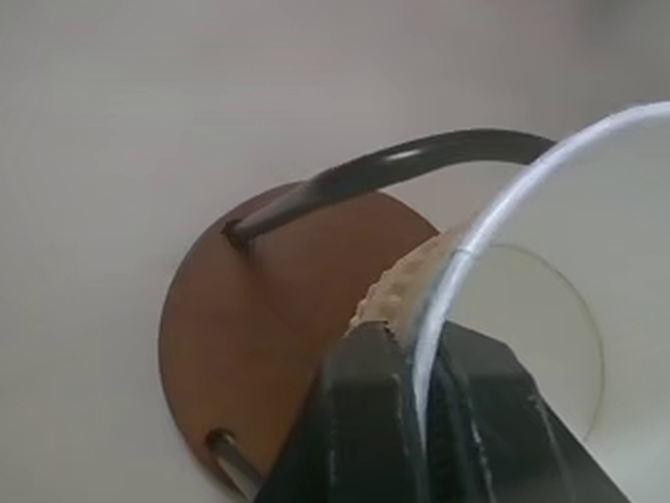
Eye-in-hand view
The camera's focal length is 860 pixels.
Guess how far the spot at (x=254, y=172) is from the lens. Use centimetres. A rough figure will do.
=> 28
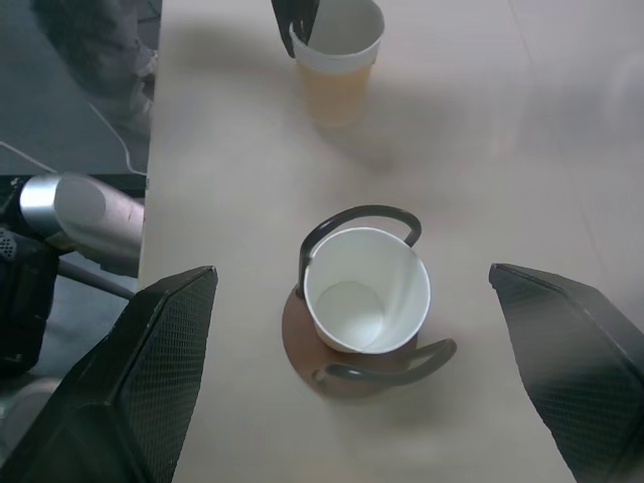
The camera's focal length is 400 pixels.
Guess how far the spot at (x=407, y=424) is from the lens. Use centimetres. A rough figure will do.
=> 29
